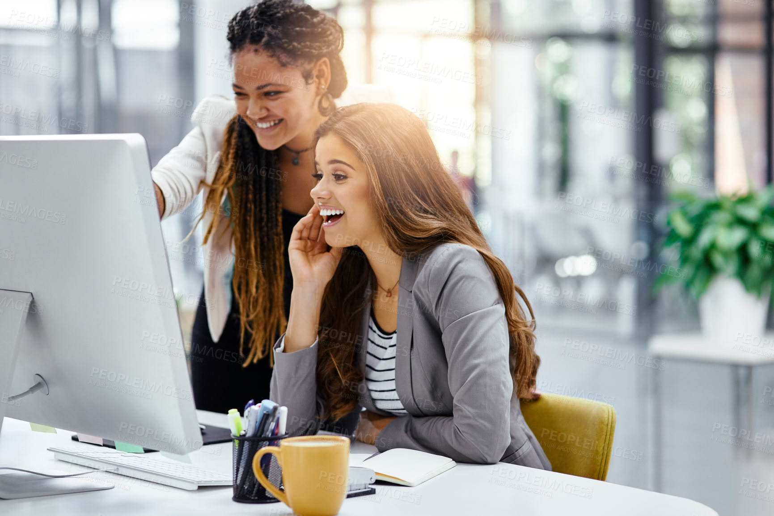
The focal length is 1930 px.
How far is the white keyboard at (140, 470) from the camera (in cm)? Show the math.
Endpoints: (56, 447), (224, 485)
Physical span ≈ 24.1 cm
Span in the image = √((224 − 56)² + (485 − 447)²) = 172 px
Depth = focal length × physical span / span in the image = 1930 × 24.1 / 172 = 270.4 cm
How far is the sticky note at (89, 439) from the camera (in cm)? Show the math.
Endpoints: (75, 436), (103, 441)
Physical span ≈ 4.2 cm
Span in the image = √((103 − 75)² + (441 − 436)²) = 28 px
Depth = focal length × physical span / span in the image = 1930 × 4.2 / 28 = 289.5 cm
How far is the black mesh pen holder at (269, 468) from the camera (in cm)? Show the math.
Endpoints: (260, 437), (260, 503)
Physical span ≈ 8.8 cm
Span in the image = 503 − 437 = 66 px
Depth = focal length × physical span / span in the image = 1930 × 8.8 / 66 = 257.3 cm
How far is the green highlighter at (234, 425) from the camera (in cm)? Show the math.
Endpoints: (228, 411), (235, 441)
Physical span ≈ 4.2 cm
Span in the image = √((235 − 228)² + (441 − 411)²) = 31 px
Depth = focal length × physical span / span in the image = 1930 × 4.2 / 31 = 261.5 cm
